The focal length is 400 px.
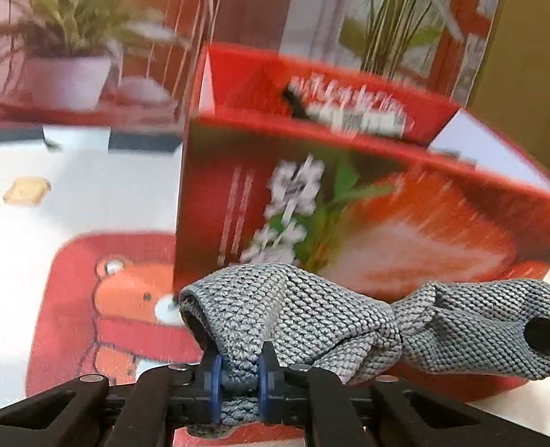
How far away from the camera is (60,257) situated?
0.271 meters

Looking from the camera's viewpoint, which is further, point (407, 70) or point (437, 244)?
point (407, 70)

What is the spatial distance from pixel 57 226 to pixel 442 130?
428mm

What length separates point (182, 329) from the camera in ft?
0.805

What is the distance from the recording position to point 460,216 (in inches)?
9.55

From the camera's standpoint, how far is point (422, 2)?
0.585 metres

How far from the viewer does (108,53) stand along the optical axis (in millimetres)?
534

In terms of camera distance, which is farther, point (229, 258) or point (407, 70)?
point (407, 70)

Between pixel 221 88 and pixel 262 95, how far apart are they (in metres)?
0.044

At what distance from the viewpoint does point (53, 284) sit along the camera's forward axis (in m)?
0.248

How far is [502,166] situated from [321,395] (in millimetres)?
354

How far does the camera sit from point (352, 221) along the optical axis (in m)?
0.237

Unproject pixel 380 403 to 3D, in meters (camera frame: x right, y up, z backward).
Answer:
(0.025, -0.042, -0.085)

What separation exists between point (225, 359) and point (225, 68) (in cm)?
33.8

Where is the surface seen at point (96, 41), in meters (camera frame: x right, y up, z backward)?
(-0.262, 0.282, -0.517)

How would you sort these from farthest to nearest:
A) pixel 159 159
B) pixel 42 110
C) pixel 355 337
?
pixel 42 110
pixel 159 159
pixel 355 337

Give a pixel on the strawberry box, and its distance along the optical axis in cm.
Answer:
(373, 215), 23.6 cm

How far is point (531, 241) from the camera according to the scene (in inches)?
10.43
